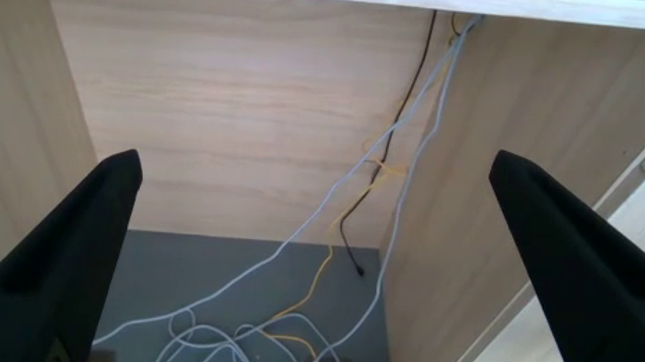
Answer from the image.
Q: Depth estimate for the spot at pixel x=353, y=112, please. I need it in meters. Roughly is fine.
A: About 1.01 meters.
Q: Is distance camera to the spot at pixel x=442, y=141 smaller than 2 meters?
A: Yep.
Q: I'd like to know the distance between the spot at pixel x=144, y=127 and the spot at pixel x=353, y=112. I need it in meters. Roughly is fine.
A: About 0.46 meters.
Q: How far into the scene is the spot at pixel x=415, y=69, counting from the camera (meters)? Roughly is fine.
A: About 0.94 meters.
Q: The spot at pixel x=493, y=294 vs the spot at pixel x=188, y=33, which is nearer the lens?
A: The spot at pixel x=493, y=294.
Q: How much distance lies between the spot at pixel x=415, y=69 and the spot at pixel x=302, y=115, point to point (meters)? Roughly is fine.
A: About 0.25 meters.
